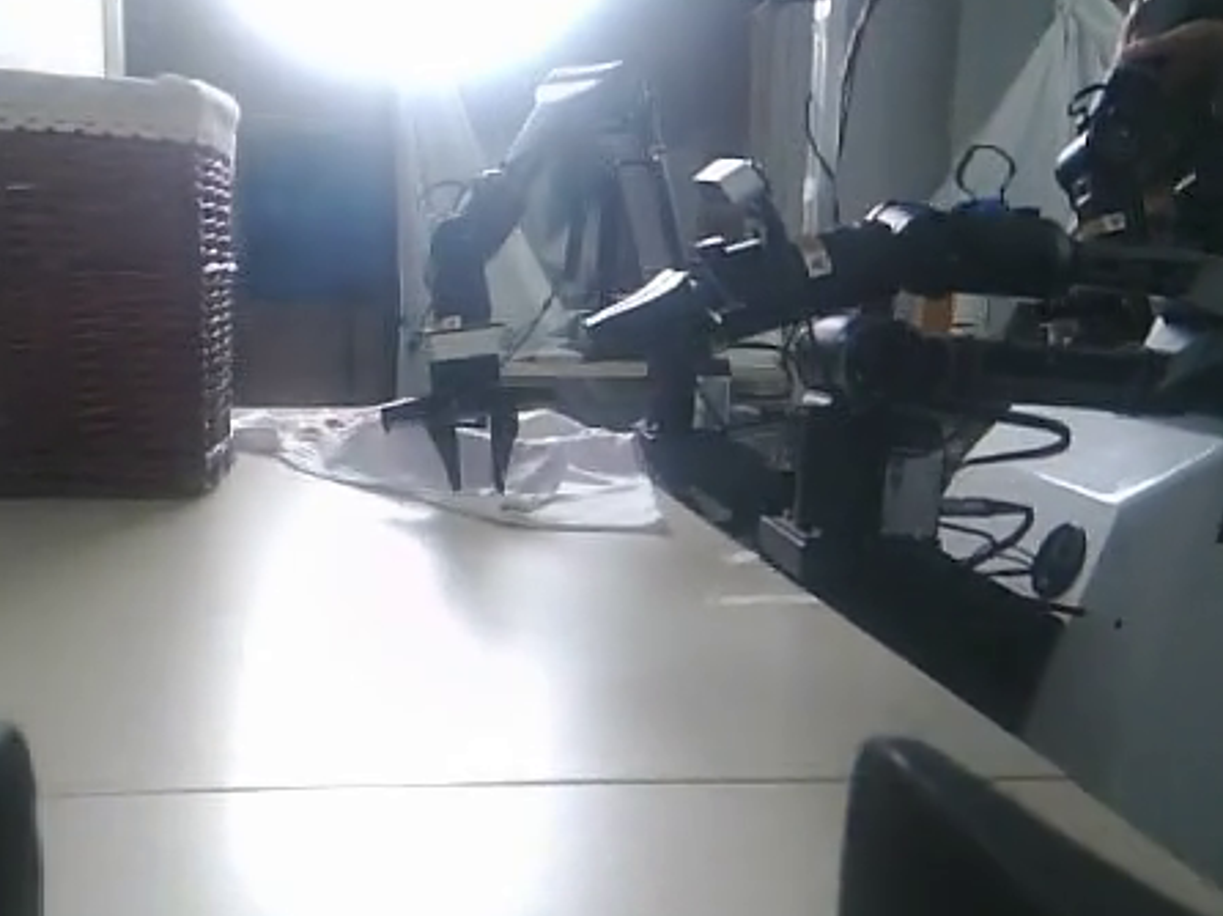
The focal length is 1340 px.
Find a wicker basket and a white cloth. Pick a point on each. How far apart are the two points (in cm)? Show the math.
Wicker basket: at (75, 196), depth ~ 113.1 cm
White cloth: at (574, 478), depth ~ 132.7 cm
Difference in the image plane ~ 49.1 cm
Depth difference = 132.7 - 113.1 = 19.6 cm
Distance = sqrt(difference in the image plane**2 + depth difference**2) = sqrt(49.1**2 + 19.6**2) = 52.9 cm
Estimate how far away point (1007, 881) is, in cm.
9.3
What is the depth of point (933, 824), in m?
0.10
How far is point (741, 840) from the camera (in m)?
0.53
